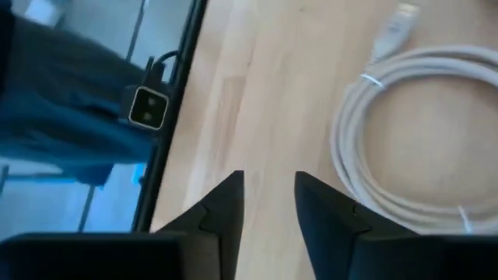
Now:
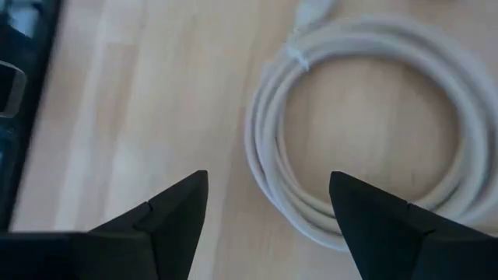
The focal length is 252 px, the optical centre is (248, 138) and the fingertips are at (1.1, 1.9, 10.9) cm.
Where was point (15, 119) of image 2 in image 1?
[160, 132]
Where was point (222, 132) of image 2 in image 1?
[311, 141]
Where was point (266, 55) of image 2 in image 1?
[349, 80]
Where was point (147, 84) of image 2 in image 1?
[253, 106]
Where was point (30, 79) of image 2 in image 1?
[171, 105]
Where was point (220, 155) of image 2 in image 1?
[310, 158]
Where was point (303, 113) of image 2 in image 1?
[380, 125]
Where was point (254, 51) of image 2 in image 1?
[338, 78]
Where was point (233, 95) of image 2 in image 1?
[321, 111]
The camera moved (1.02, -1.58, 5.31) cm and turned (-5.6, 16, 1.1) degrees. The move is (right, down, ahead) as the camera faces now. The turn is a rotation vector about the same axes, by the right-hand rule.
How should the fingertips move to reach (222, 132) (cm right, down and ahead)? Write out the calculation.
Match in image 1: (311, 141)
Lens distortion: small
Without the rotation = (311, 141) rotated by (5.6, -16, -1.1) degrees = (239, 116)
Disparity in x = 239 − 222 = 17 px
Pixels from centre = 239 − 248 = -9 px
Depth = (focal length × move right − pixels from centre × move ahead) ÷ disparity = (252 × 1.02 − (-9) × 5.31) ÷ 17 = (257.04 − (-47.79)) ÷ 17 = 304.83 ÷ 17 = 17.9 cm
Right of the camera = (x − centre x) × depth ÷ focal length = (222 − 248) × 17.9 ÷ 252 = -1.8 cm
Down from the camera = (y − centre y) × depth ÷ focal length = (132 − 138) × 17.9 ÷ 252 = -0.4 cm
From the fingertips = (right, down, depth) − fingertips = (-1.8, -0.4, 17.9) − (1.1, 1.9, 10.9) = (-2.9, -2.3, 7.0) cm
Between the fingers? no
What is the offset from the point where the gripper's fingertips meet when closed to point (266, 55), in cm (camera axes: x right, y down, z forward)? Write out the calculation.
Match in image 1: (349, 80)
Lens distortion: small
Without the rotation = (349, 80) rotated by (5.6, -16, -1.1) degrees = (274, 57)
Disparity in x = 274 − 266 = 8 px, too small to triangulate
Depth by eye ≈ 16.9 cm
Right of the camera = (x − centre x) × depth ÷ focal length = (266 − 248) × 16.9 ÷ 252 = 1.2 cm
Down from the camera = (y − centre y) × depth ÷ focal length = (55 − 138) × 16.9 ÷ 252 = -5.6 cm
From the fingertips = (right, down, depth) − fingertips = (1.2, -5.6, 16.9) − (1.1, 1.9, 10.9) = (0.1, -7.5, 6.0) cm
Between the fingers? no
